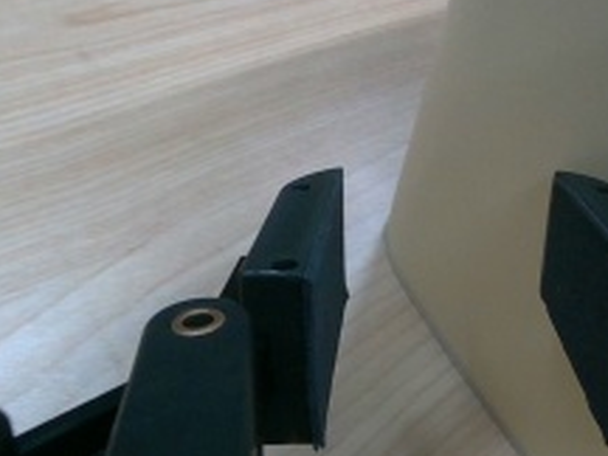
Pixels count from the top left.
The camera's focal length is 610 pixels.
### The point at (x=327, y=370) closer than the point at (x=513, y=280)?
Yes

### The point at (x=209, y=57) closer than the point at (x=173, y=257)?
No

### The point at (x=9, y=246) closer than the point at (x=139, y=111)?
Yes

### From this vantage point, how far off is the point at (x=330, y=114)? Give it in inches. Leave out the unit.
8.2

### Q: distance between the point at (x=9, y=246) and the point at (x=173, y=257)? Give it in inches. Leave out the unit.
1.6

